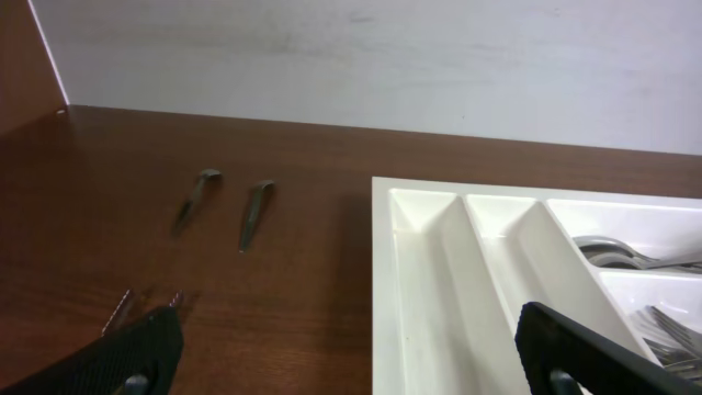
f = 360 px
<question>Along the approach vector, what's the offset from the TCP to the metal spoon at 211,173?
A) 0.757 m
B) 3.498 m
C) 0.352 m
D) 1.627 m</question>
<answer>C) 0.352 m</answer>
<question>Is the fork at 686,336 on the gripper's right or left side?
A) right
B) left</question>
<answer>A) right</answer>
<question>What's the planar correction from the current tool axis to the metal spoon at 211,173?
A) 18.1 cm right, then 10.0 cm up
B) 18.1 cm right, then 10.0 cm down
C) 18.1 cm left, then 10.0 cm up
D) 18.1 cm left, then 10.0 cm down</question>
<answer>D) 18.1 cm left, then 10.0 cm down</answer>
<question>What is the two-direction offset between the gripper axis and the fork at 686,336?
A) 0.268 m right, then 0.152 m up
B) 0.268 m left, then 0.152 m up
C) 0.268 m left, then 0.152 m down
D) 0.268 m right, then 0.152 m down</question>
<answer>D) 0.268 m right, then 0.152 m down</answer>
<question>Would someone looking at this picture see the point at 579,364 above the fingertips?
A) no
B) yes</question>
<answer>A) no</answer>
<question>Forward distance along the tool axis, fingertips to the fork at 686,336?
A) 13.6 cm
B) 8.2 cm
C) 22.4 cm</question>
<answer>A) 13.6 cm</answer>
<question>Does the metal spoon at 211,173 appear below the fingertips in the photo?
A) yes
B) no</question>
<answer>B) no</answer>
